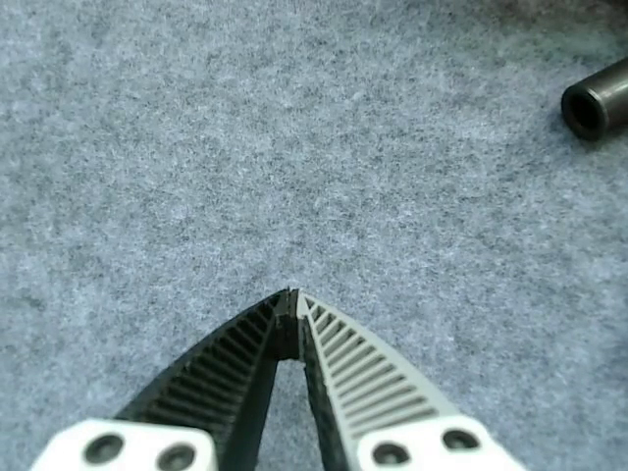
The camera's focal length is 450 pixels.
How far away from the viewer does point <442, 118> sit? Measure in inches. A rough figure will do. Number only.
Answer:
5
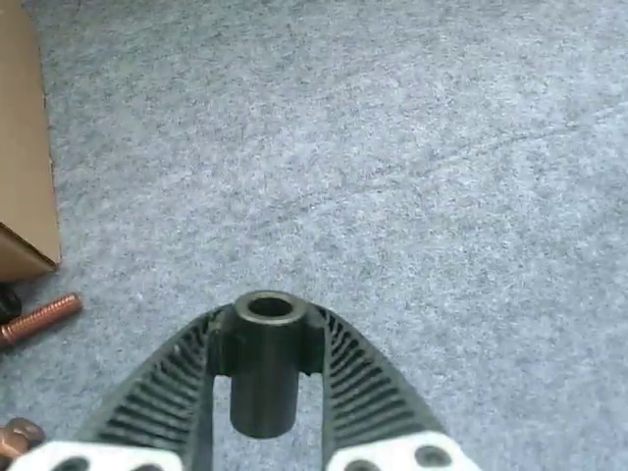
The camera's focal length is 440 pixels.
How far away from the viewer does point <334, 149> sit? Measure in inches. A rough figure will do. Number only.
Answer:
9
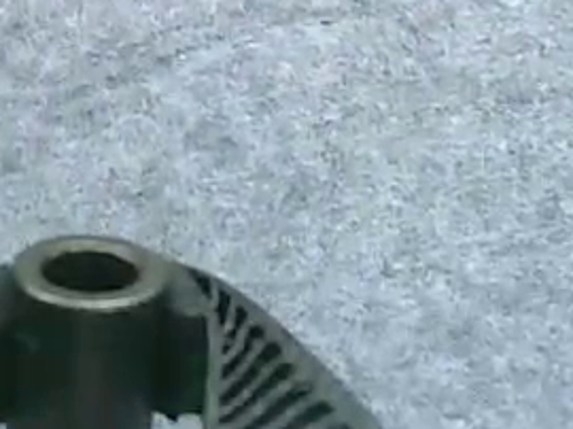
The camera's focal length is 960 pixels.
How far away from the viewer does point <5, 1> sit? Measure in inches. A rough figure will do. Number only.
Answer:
8
